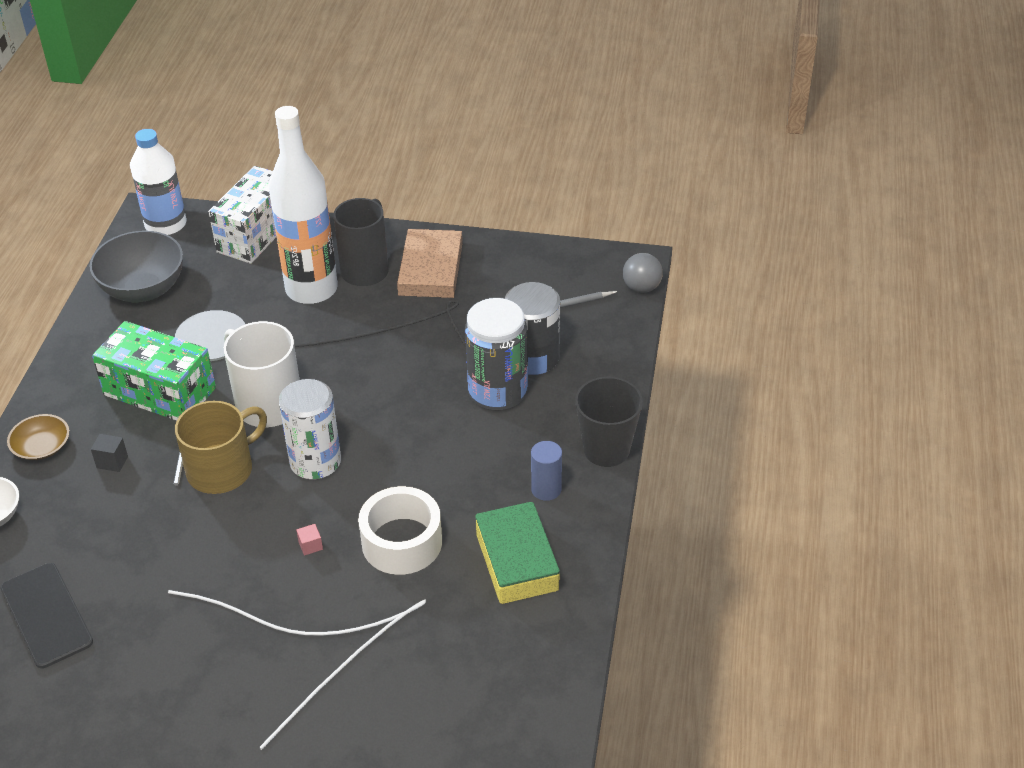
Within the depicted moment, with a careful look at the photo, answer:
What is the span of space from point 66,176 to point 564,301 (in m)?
1.81

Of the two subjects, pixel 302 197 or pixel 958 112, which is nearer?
pixel 302 197

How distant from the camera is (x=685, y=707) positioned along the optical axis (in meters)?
2.47

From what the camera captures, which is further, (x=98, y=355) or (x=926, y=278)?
(x=926, y=278)

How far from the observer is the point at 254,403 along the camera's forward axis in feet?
6.39

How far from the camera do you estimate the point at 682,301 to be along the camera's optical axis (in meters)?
3.17

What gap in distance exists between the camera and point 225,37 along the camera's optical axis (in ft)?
12.88

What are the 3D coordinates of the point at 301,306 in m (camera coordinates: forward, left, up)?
(2.147, 0.300, 0.111)

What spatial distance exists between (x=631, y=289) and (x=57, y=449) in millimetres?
820

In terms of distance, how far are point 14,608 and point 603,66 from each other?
96.21 inches

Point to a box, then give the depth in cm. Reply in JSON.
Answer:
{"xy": [244, 217], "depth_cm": 216.5}

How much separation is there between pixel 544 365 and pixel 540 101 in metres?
1.80

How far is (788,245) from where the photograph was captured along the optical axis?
3301 millimetres

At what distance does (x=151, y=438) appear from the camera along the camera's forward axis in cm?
196.8

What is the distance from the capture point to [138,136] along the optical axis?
7.120ft

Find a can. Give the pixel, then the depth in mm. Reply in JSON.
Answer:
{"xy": [310, 428], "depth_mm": 1843}

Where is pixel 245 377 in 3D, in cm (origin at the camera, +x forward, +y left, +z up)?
(191.7, 34.0, 0.8)

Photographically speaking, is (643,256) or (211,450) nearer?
(211,450)

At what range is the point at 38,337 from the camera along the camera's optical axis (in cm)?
312.3
